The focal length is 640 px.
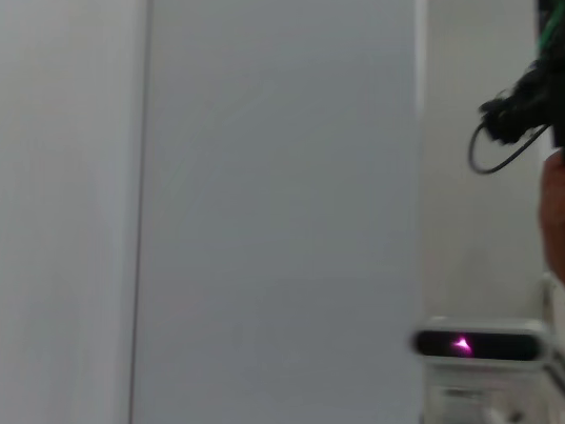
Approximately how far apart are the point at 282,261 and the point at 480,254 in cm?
86.9

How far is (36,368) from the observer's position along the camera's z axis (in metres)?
0.607

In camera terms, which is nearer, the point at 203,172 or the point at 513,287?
the point at 203,172

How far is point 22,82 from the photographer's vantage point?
593 millimetres

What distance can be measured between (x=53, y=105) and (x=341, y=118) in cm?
32.7

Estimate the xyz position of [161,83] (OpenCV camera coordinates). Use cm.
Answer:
(-15.5, -16.4, 82.2)

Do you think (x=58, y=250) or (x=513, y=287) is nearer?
(x=58, y=250)

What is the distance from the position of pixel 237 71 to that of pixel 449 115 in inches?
36.72

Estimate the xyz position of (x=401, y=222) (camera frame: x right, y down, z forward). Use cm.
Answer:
(13.8, 1.2, 74.2)

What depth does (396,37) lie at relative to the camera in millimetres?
778

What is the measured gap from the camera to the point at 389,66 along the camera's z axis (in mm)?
774

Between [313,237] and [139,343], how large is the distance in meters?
0.244

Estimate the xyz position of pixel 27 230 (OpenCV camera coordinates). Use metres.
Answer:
(-0.235, 0.018, 0.596)

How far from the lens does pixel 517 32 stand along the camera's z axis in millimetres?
1635

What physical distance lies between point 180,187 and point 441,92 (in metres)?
1.024

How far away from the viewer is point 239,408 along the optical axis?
73.8 cm

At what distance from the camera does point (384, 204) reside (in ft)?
2.455

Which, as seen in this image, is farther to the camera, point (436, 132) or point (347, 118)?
point (436, 132)

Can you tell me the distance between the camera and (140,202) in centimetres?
79.9

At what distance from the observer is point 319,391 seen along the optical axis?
2.380 ft

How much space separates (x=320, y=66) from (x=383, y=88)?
83mm
